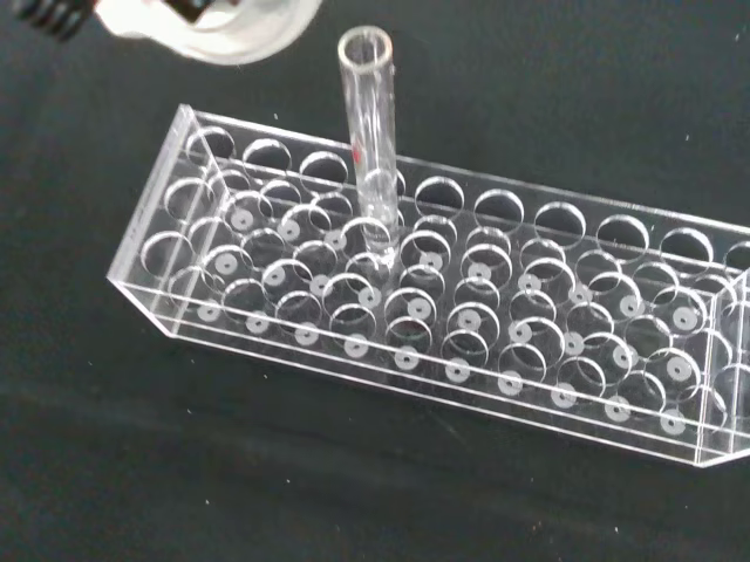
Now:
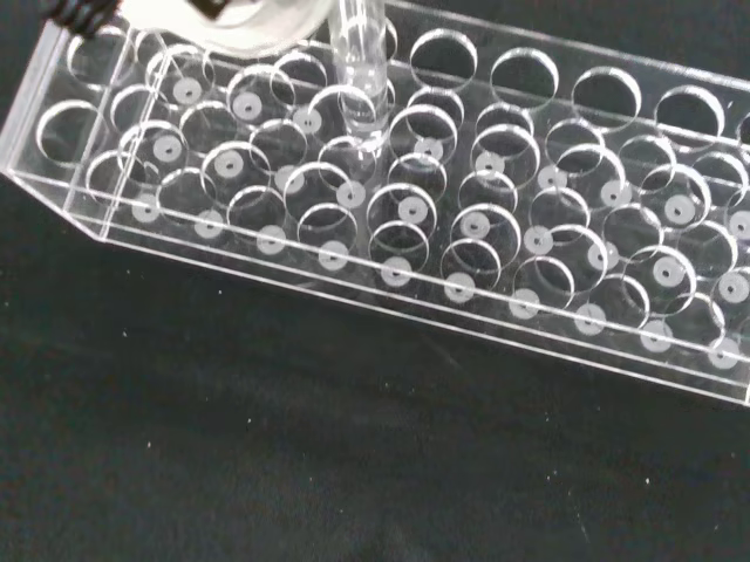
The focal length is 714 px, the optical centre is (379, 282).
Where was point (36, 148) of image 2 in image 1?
[141, 266]
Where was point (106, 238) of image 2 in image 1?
[176, 334]
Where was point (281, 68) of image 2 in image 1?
[317, 203]
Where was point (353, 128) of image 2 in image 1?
[371, 246]
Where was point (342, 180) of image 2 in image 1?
[364, 286]
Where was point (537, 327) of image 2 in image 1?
[521, 400]
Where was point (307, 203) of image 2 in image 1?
[336, 304]
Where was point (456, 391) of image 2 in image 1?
[456, 456]
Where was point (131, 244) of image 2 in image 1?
[195, 338]
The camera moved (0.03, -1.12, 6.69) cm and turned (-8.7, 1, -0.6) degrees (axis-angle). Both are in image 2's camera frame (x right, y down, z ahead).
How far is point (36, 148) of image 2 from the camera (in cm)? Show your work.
Match in image 1: (141, 266)
Lens distortion: small
Without the rotation = (141, 266) rotated by (8.7, -1, 0.6) degrees = (124, 153)
Shift in x = 124 - 36 = 88 px
Pixels from centre = 124 - 379 = -255 px
Depth = (focal length · move right - pixels from centre · move ahead) / shift = (714 · 0.03 - (-255) · 6.69) / 88 = (21.42 - (-1705.95)) / 88 = 1727.37 / 88 = 19.6 cm
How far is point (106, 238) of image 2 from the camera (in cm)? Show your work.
Match in image 1: (176, 334)
Lens distortion: small
Without the rotation = (176, 334) rotated by (8.7, -1, 0.6) degrees = (162, 223)
Shift in x = 162 - 106 = 56 px
Pixels from centre = 162 - 379 = -217 px
Depth = (focal length · move right - pixels from centre · move ahead) / shift = (714 · 0.03 - (-217) · 6.69) / 56 = (21.42 - (-1451.73)) / 56 = 1473.15 / 56 = 26.3 cm
